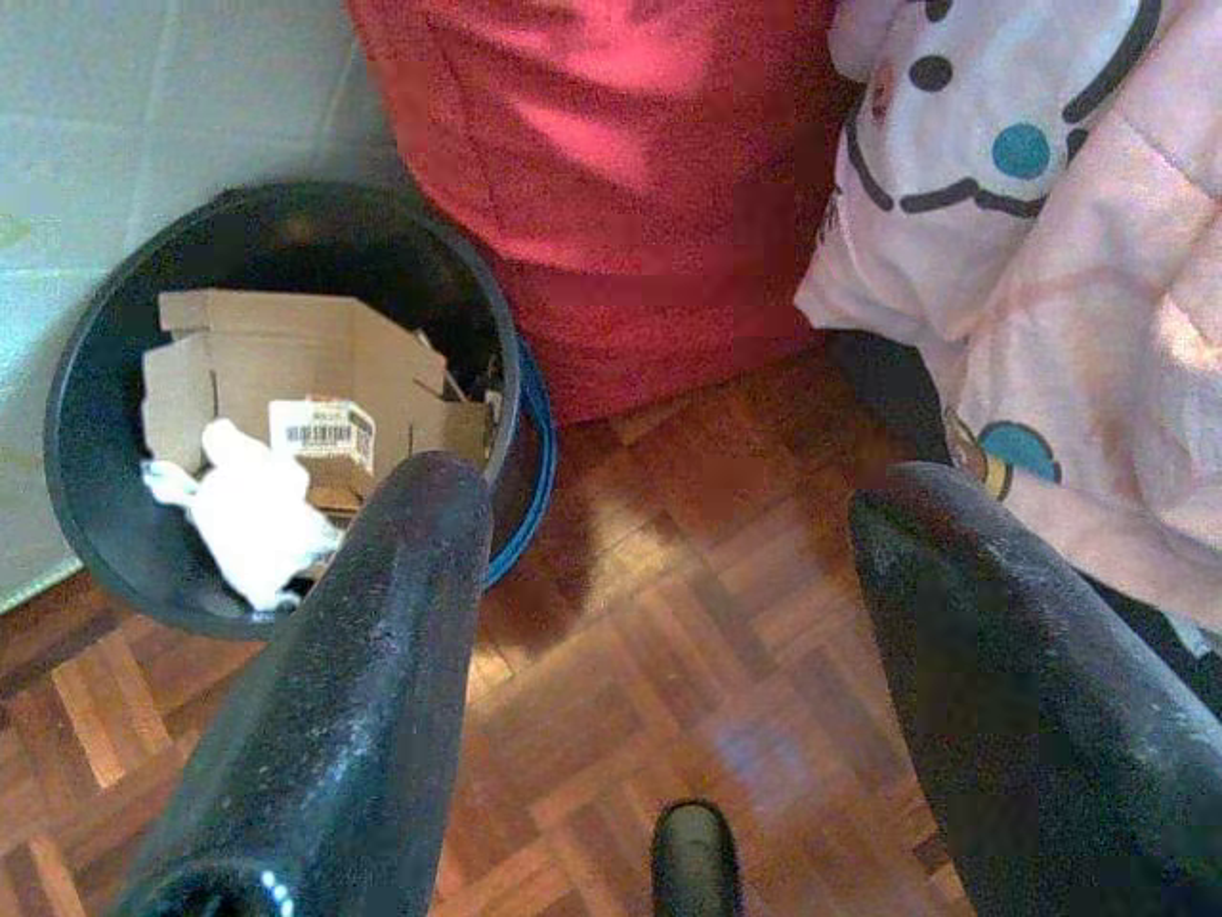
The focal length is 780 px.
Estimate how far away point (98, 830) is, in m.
0.69
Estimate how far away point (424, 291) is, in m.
0.55
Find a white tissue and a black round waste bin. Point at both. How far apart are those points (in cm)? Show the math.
White tissue: pixel (260, 530), depth ≈ 54.0 cm
Black round waste bin: pixel (302, 237), depth ≈ 54.3 cm
Offset in the image plane ≈ 20.8 cm
Depth offset = 54.3 - 54.0 = 0.3 cm
Total distance = √(offset in the image plane² + depth offset²) = √(20.8² + 0.3²) = 20.8 cm
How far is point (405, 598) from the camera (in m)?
0.07
